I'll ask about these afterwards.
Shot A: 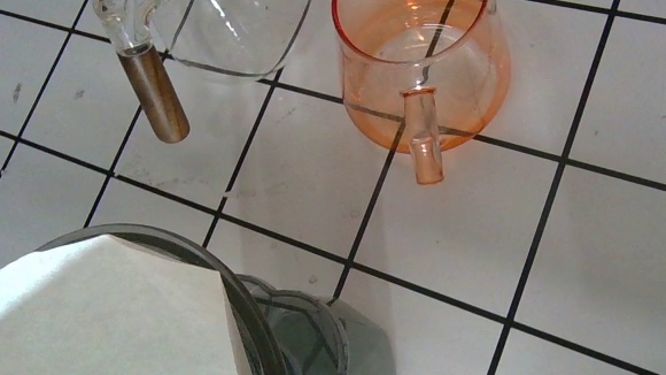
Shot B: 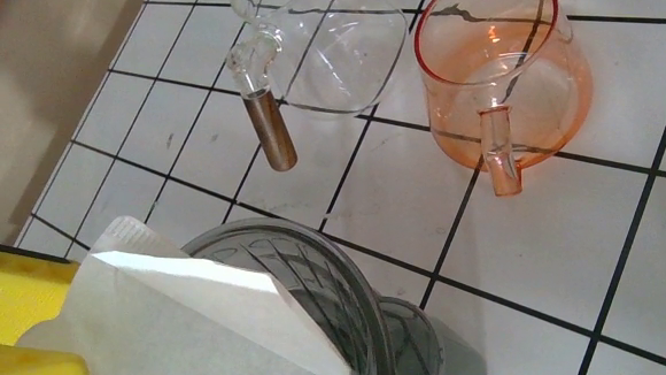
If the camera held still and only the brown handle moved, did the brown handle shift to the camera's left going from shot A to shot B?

no

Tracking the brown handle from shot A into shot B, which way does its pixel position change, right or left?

right

